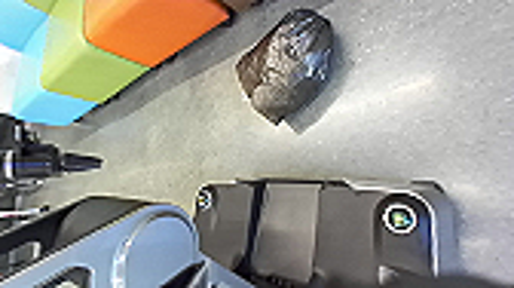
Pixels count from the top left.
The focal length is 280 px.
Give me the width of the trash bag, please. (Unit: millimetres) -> 333
